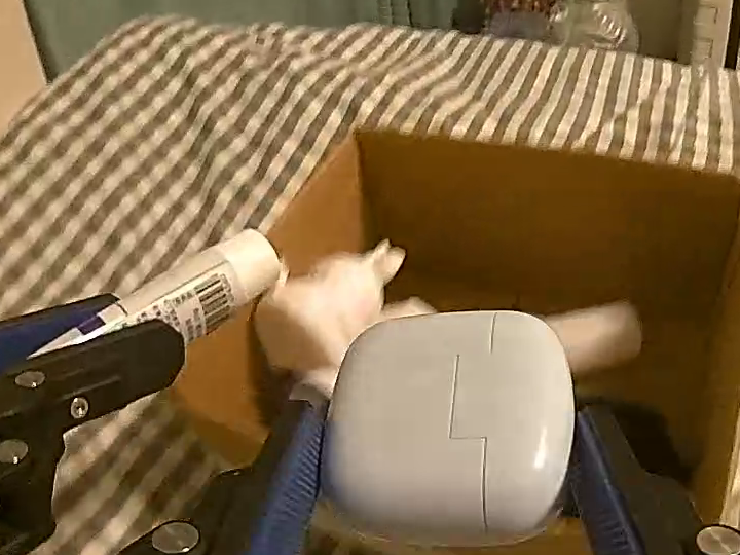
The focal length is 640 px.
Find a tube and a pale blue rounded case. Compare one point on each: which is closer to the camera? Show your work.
Tube: at (202, 290), depth ≈ 16.3 cm
Pale blue rounded case: at (449, 423), depth ≈ 10.5 cm
Compare the depths: 10.5 < 16.3
Closer: pale blue rounded case
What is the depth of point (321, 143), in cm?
44.7
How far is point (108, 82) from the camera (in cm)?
39.9
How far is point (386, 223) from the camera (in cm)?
37.7
